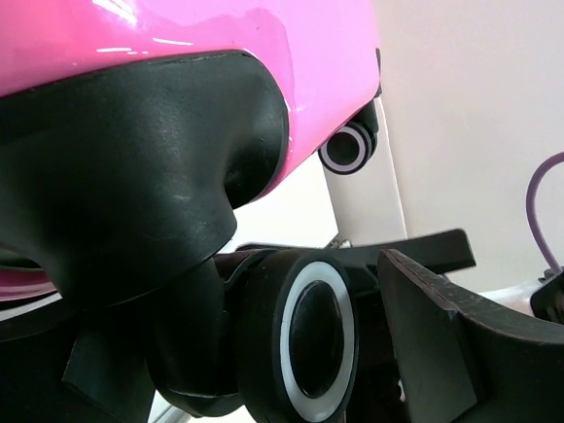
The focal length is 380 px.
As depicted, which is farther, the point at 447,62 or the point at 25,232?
the point at 447,62

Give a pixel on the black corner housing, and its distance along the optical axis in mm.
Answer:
(125, 190), 63 mm

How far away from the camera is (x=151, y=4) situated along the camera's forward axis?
6.4 cm

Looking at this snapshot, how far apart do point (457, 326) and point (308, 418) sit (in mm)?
48

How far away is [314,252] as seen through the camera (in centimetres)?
11.5

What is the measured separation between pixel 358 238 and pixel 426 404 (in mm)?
773

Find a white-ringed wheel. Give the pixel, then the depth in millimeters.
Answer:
(312, 340), 110 millimeters

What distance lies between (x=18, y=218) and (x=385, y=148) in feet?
2.566

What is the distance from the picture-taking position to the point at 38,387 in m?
0.068

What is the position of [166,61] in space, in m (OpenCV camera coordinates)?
(-0.019, -0.025, 0.063)

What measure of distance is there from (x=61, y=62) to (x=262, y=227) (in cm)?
49.9

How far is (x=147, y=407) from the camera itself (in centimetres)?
11.4

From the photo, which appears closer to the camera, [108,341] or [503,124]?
[108,341]

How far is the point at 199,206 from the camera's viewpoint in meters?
0.072

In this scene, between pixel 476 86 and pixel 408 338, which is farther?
pixel 476 86

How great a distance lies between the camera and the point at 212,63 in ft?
0.237

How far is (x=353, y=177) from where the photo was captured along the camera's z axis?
0.827m

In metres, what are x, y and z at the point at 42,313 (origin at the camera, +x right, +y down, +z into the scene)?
(-0.054, 0.023, 0.087)

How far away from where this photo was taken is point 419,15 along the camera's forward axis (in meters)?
0.709
